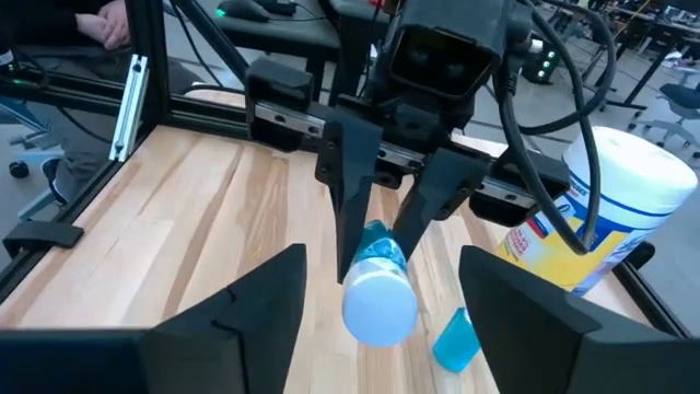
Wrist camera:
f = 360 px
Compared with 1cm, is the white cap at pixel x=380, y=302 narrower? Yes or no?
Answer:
no
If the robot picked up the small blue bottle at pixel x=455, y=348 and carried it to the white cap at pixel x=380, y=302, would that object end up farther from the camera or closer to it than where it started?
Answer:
closer
